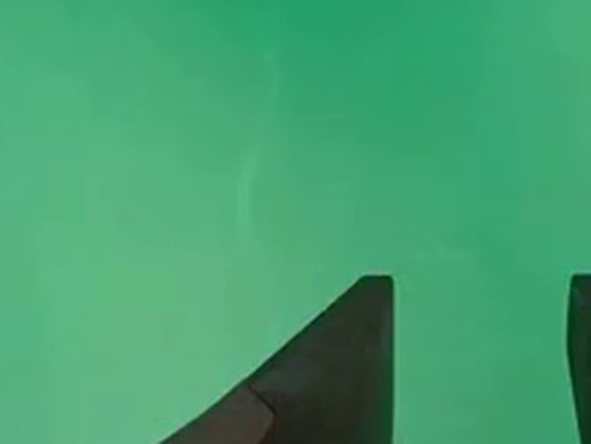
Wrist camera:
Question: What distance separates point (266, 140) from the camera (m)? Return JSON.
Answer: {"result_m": 0.231}

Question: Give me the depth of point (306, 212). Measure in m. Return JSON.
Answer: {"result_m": 0.220}

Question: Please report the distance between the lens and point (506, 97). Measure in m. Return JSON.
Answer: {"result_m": 0.224}

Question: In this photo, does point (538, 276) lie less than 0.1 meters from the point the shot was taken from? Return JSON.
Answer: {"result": false}

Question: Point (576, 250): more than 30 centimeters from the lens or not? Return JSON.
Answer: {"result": false}

